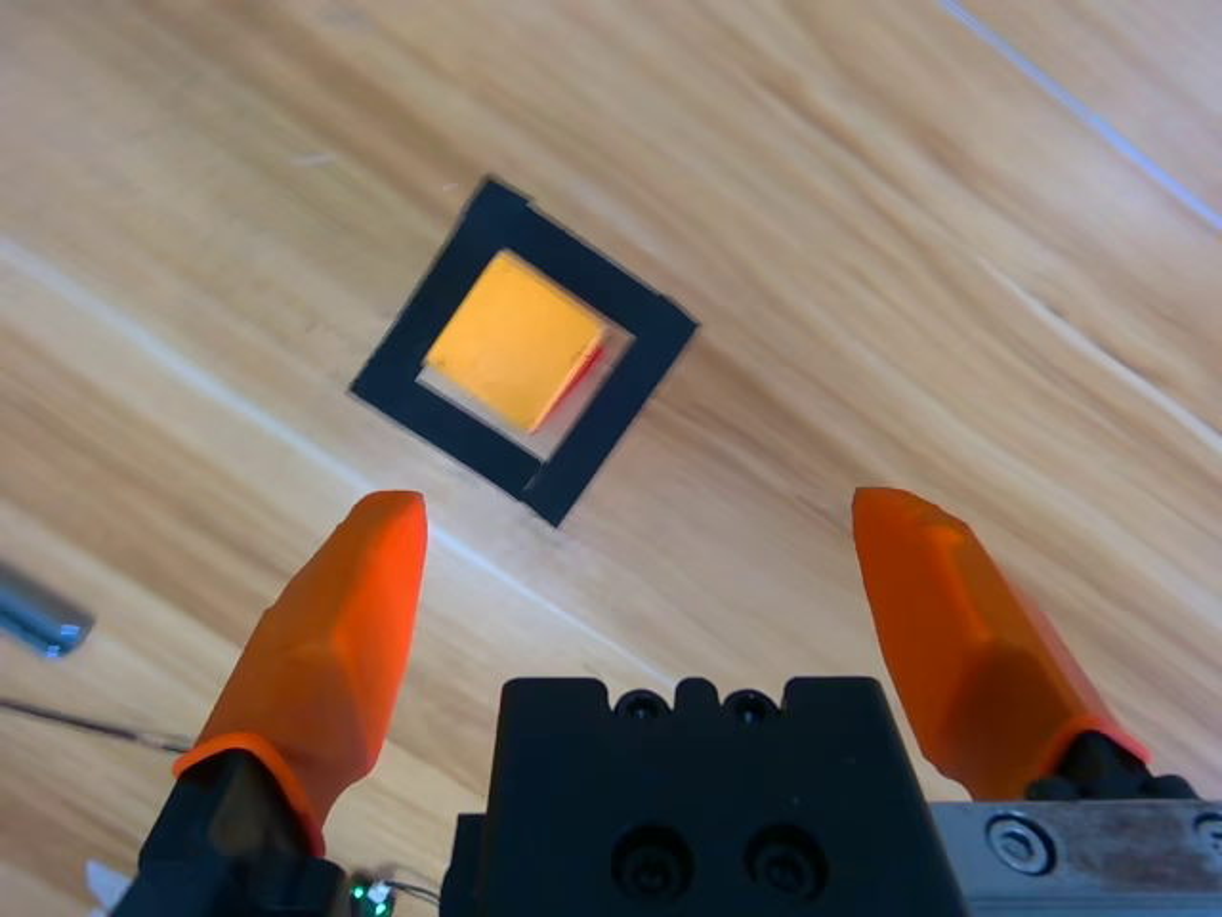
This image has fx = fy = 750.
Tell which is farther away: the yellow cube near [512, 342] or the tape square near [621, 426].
The tape square is further away.
